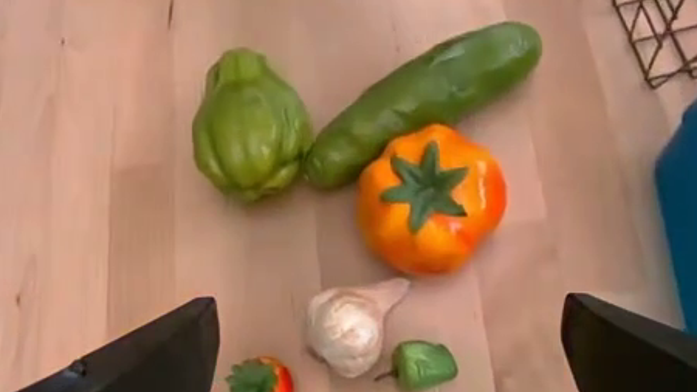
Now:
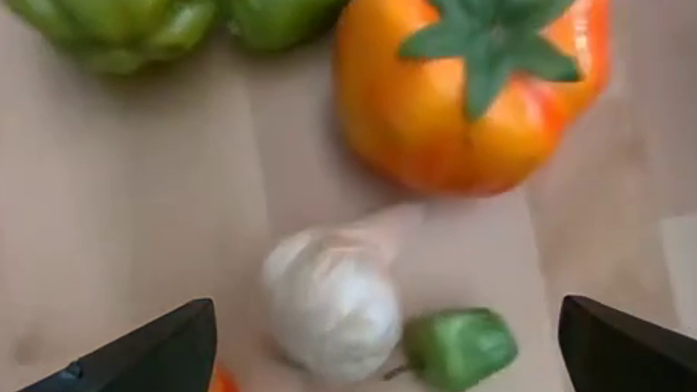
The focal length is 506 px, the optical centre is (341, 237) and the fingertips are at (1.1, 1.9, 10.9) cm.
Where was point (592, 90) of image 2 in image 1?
[492, 220]
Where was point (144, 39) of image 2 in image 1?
[260, 185]
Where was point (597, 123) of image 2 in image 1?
[523, 236]
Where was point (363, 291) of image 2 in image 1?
[357, 320]
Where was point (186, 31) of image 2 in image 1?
[282, 180]
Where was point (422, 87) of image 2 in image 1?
[391, 216]
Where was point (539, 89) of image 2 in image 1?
[449, 220]
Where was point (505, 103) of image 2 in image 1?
[430, 226]
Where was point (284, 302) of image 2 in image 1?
[315, 323]
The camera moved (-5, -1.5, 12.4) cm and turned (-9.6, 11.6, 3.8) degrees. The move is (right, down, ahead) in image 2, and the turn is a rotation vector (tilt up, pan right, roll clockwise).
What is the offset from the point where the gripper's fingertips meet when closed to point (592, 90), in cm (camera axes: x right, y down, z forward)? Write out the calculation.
In image 1: (492, 220)
Lens distortion: small
With the camera's turn undone = (492, 220) rotated by (9.6, -11.6, -3.8) degrees = (383, 129)
Disparity in x = 383 - 592 = -209 px
Pixels from centre = 383 - 341 = 42 px
Depth = (focal length * move right - pixels from centre * move ahead) / disparity = (506 * (-5) - 42 * 12.4) / (-209) = (-2530 - 520.8) / (-209) = -3050.8 / (-209) = 14.6 cm
Right of the camera = (x - centre x) * depth / focal length = (592 - 341) * 14.6 / 506 = 7.2 cm
Down from the camera = (y - centre y) * depth / focal length = (90 - 237) * 14.6 / 506 = -4.2 cm
Offset = (right, down, depth) - fingertips = (7.2, -4.2, 14.6) - (1.1, 1.9, 10.9) = (6.1, -6.1, 3.7) cm
Between the fingers? no
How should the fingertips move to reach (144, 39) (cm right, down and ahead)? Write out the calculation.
In image 1: (260, 185)
Lens distortion: small
With the camera's turn undone = (260, 185) rotated by (9.6, -11.6, -3.8) degrees = (138, 101)
Disparity in y = 101 - 39 = 62 px
Pixels from centre = 101 - 237 = -136 px
Depth = (focal length * move down - pixels from centre * move ahead) / disparity = (506 * (-1.5) - (-136) * 12.4) / 62 = (-759 - (-1686.4)) / 62 = 927.4 / 62 = 15.0 cm
Right of the camera = (x - centre x) * depth / focal length = (144 - 341) * 15.0 / 506 = -5.8 cm
Down from the camera = (y - centre y) * depth / focal length = (39 - 237) * 15.0 / 506 = -5.9 cm
Offset = (right, down, depth) - fingertips = (-5.8, -5.9, 15.0) - (1.1, 1.9, 10.9) = (-6.9, -7.8, 4.1) cm
Between the fingers? no
